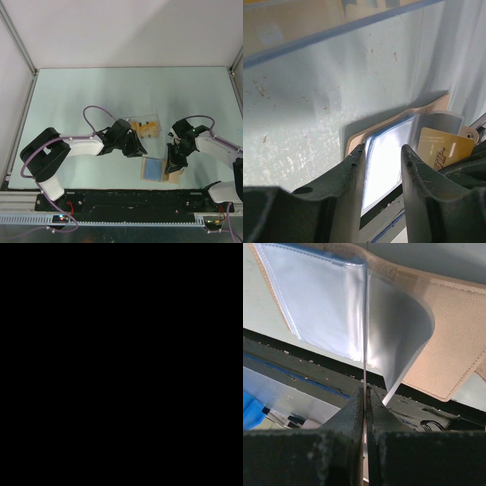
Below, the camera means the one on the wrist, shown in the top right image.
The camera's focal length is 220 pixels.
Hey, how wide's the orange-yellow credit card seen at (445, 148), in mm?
51 mm
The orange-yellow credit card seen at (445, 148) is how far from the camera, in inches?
9.0 in
